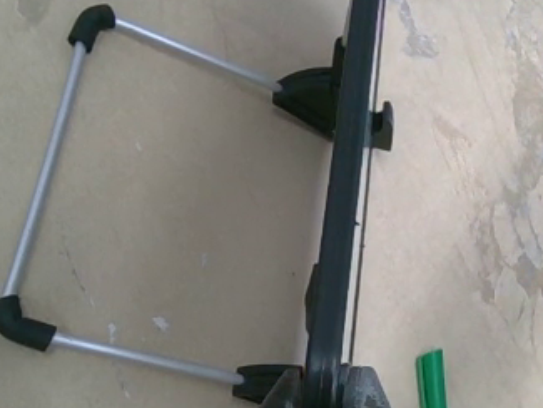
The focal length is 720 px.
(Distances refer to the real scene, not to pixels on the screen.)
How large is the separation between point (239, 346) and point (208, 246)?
48 millimetres

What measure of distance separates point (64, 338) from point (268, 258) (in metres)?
0.11

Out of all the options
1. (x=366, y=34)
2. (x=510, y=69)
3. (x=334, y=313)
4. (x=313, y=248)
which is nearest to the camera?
(x=334, y=313)

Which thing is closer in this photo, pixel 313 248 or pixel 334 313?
pixel 334 313

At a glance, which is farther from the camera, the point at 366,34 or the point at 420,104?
the point at 420,104

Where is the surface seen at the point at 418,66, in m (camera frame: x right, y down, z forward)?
(0.097, -0.090, 0.470)

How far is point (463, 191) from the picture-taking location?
0.45 meters

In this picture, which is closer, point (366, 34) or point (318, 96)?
point (366, 34)

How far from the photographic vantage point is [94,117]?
330mm

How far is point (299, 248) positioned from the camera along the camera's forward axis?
0.36 meters

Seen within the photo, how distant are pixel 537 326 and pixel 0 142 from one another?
12.99 inches

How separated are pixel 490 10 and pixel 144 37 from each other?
298 mm

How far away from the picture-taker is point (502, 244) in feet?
1.49

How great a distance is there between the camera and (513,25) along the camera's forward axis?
21.84 inches

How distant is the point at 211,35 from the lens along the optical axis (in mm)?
383

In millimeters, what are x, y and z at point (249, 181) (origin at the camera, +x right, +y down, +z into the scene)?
(-9, -11, 363)

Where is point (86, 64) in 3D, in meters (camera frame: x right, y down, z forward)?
(-0.080, -0.061, 0.337)

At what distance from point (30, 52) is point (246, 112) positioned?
104mm

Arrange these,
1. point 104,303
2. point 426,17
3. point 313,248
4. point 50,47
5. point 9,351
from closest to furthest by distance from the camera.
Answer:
point 9,351, point 104,303, point 50,47, point 313,248, point 426,17

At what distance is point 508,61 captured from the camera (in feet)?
1.75

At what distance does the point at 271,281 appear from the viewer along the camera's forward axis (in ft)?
1.14

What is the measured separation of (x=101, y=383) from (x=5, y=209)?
7.7 cm

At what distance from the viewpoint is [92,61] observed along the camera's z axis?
339 mm
